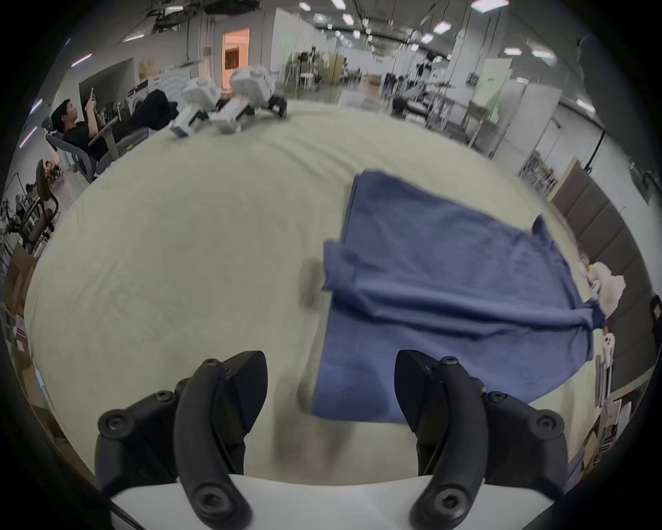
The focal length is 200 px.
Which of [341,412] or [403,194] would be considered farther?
[403,194]

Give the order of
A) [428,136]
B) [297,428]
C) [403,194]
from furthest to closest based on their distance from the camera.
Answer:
[428,136], [403,194], [297,428]

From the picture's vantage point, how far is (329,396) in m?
0.118

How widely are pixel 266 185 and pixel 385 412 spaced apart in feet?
0.935

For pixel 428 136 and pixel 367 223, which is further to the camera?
pixel 428 136

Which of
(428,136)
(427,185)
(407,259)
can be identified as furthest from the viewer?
(428,136)

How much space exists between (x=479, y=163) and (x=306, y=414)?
0.856 metres

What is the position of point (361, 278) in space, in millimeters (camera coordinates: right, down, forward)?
(24, 11, 159)

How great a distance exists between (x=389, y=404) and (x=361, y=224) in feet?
0.583

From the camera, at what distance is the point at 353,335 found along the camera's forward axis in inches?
5.75

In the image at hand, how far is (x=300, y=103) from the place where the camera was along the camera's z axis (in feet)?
1.971

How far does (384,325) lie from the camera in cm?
15.2

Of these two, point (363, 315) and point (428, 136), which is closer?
point (363, 315)

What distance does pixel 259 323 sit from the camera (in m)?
0.142

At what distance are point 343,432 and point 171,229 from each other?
26.8cm

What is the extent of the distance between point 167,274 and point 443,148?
30.01 inches

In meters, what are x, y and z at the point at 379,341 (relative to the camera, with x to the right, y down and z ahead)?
(0.038, 0.060, 0.145)

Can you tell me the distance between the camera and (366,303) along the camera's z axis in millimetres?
151

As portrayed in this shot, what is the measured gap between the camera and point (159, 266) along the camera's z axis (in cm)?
15.4

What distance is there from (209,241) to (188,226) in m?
0.046

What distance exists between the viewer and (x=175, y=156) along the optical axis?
294mm

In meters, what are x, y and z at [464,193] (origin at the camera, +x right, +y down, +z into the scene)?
(0.279, -0.151, 0.332)

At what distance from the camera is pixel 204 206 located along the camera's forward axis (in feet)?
0.685
